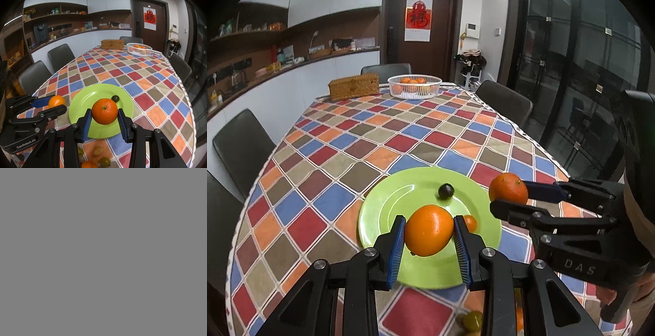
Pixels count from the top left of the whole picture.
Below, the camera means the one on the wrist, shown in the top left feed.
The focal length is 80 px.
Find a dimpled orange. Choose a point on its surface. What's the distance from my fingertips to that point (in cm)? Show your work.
Where the fingertips would meet: at (105, 111), depth: about 12.9 cm
Dimpled orange: at (104, 111), depth: about 10.5 cm
Ahead = object depth - fingertip depth = 10.5 - 12.9 = -2.4 cm
Right of the fingertips: about -0.1 cm
Down from the fingertips: about -0.6 cm
Straight-line distance = sqrt(ahead^2 + right^2 + down^2) = sqrt((-2.4)^2 + (-0.1)^2 + (-0.6)^2) = 2.5 cm
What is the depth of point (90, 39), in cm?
151.2
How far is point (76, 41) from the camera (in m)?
1.187
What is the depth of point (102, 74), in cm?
43.1
